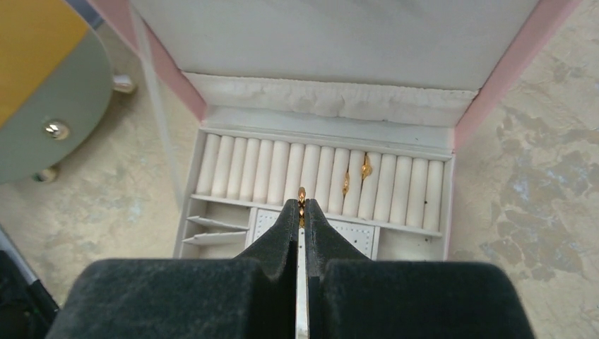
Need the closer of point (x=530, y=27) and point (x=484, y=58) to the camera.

point (x=530, y=27)

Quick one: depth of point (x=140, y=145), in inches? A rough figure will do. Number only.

15

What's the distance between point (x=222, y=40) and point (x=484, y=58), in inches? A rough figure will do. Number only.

6

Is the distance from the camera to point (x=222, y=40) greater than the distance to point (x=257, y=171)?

No.

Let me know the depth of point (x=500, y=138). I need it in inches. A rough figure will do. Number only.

12

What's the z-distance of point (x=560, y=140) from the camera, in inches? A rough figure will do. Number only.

12

